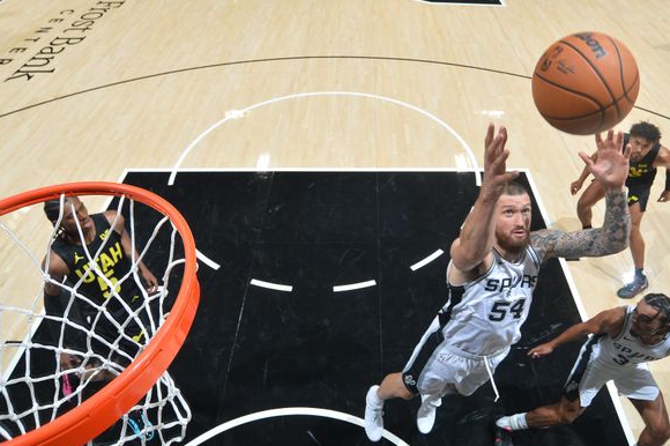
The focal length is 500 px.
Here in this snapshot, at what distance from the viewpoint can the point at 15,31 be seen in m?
8.52

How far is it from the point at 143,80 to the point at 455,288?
6.09 m

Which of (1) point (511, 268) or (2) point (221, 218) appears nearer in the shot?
(1) point (511, 268)

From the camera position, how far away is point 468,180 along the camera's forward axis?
5130mm

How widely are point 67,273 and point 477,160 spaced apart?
4.04m

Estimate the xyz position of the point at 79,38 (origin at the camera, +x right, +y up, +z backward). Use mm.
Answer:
(-4091, 2967, -8188)

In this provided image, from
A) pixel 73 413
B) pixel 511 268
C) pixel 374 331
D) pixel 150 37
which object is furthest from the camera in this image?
pixel 150 37

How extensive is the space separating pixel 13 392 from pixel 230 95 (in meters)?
4.28

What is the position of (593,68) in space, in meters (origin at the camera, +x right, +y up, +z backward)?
(1.60, 0.96, -2.99)

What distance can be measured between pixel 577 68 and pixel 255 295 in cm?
289

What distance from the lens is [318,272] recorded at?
4.33 meters

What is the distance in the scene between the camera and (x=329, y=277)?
4278mm

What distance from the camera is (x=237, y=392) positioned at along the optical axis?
3.56 meters

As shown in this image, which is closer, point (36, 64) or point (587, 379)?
point (587, 379)

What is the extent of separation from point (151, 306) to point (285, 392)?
1.16m

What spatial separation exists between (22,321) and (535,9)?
902cm

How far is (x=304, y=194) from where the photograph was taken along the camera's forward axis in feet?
16.7

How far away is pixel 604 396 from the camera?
343 cm

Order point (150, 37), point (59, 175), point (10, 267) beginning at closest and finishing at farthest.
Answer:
point (10, 267) < point (59, 175) < point (150, 37)

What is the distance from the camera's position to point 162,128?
6.13 metres

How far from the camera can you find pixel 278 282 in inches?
168

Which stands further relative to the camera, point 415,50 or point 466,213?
point 415,50

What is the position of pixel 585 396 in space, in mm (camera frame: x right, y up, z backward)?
(1494, -1034, -2976)
